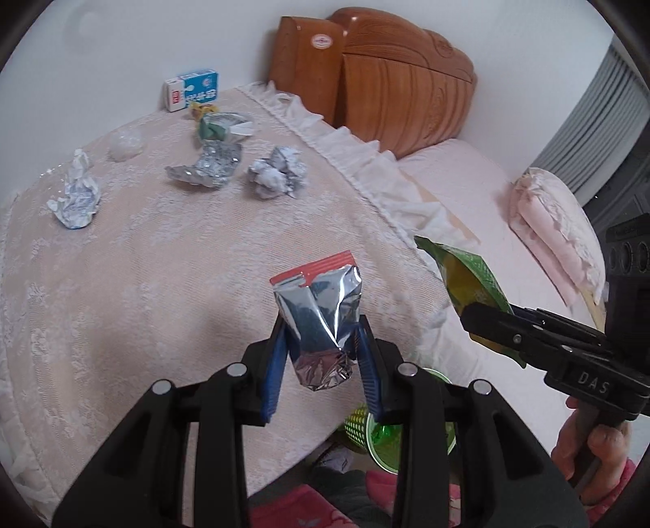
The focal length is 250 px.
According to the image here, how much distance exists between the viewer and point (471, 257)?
127mm

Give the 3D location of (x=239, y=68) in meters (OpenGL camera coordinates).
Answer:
(-0.176, 0.427, -0.399)

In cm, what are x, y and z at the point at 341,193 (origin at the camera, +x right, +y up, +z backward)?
(2.7, 9.2, -31.2)

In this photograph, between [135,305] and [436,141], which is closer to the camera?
[135,305]

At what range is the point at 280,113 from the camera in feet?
1.291

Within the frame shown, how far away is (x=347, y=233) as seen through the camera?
0.916 ft

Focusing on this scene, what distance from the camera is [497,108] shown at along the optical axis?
105.6 cm

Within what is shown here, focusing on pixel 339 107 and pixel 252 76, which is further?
pixel 339 107

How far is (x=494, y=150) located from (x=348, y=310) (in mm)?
1820

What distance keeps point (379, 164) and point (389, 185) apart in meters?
0.039

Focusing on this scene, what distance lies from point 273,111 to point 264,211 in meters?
0.258

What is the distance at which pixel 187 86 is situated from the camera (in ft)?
1.064

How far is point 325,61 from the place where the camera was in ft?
1.347

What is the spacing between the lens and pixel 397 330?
0.755 feet

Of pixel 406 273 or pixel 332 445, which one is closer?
pixel 406 273

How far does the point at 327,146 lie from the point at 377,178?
0.096 meters

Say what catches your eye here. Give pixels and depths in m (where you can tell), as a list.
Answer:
- green-and-silver wrapper [221, 124]: 0.299 m
- blue-white carton [193, 89]: 0.340 m
- lace-covered table [122, 293]
- green mesh basket [386, 431]

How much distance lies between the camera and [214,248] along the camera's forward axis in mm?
236
